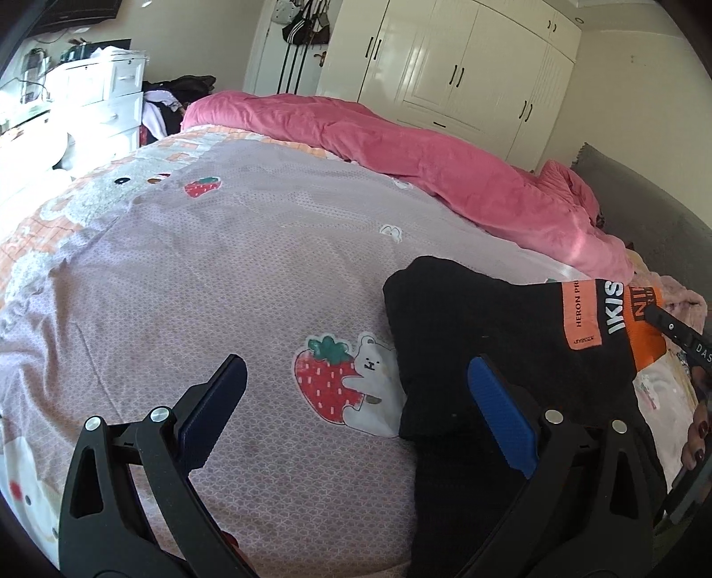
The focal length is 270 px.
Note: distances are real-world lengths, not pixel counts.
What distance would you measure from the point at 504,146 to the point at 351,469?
303.1cm

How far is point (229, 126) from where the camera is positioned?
620 mm

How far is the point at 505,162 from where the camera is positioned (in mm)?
528

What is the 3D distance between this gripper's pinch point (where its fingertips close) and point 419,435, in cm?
7.7

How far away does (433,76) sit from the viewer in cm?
192.1

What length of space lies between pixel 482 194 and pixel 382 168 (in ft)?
0.734

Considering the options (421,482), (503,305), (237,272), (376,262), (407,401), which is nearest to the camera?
(421,482)

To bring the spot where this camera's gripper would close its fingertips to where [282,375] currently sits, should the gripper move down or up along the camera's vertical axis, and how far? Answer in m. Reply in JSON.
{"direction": "down", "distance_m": 0.030}

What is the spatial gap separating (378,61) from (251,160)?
2.332 metres

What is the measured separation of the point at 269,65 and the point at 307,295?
3.417m

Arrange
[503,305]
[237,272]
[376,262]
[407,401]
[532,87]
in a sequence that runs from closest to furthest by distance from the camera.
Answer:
[407,401] → [503,305] → [237,272] → [376,262] → [532,87]

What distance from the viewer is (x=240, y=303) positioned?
214 millimetres

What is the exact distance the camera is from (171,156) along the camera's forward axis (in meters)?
0.426

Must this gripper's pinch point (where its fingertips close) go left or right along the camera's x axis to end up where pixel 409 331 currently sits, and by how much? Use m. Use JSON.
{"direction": "right", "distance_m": 0.041}

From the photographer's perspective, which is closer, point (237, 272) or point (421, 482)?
point (421, 482)

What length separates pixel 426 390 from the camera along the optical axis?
0.166m

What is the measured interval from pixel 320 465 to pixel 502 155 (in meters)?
3.042

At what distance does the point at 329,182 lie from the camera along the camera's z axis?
437mm

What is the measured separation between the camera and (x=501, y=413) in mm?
77

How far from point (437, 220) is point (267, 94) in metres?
3.234

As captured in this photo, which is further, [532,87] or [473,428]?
[532,87]

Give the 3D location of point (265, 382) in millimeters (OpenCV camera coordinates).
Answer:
(-61, 67, 171)

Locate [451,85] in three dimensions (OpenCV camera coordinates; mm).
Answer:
(892, -1856, 1956)

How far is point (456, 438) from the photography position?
14.1cm

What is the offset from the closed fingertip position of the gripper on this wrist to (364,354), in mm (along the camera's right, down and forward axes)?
(8, 23, 85)

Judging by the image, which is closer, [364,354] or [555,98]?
[364,354]

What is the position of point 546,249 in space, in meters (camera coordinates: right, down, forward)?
(0.405, -0.073, 0.478)
